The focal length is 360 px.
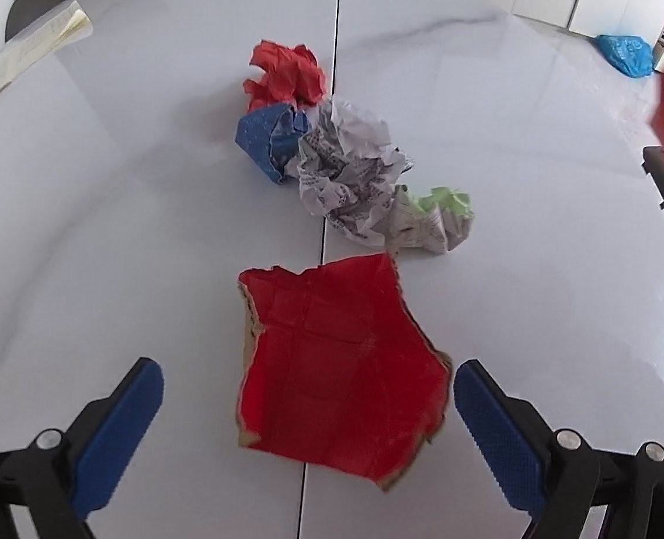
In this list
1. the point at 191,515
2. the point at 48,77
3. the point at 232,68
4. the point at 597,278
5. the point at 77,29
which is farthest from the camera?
the point at 77,29

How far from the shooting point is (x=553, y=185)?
0.605ft

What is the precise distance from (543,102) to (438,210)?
16.5cm

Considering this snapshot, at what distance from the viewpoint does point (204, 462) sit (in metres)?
0.137

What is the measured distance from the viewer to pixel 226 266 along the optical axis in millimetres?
174

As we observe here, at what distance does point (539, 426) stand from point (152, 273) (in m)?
0.183

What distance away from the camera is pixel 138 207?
0.632 ft

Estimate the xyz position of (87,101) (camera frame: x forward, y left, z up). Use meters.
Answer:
(0.248, 0.222, 0.157)

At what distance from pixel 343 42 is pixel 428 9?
4.33 inches

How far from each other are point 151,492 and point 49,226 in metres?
0.189

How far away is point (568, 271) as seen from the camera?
0.163 meters

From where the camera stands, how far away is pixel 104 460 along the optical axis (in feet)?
0.210

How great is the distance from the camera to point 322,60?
0.776ft

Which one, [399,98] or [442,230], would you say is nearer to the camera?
[442,230]

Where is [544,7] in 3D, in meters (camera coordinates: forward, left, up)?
(1.382, -1.263, 1.494)

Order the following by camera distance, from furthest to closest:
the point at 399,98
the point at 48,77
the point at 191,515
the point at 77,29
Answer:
the point at 77,29, the point at 48,77, the point at 399,98, the point at 191,515

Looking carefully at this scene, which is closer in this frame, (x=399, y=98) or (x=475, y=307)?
(x=475, y=307)

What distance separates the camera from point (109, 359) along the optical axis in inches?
6.17

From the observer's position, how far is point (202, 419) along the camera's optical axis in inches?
5.72

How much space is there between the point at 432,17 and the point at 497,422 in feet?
1.081

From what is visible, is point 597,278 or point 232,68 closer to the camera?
point 597,278

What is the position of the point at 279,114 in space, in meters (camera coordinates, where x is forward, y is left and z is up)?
(0.162, 0.025, 0.076)

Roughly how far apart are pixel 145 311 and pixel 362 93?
18.8 centimetres
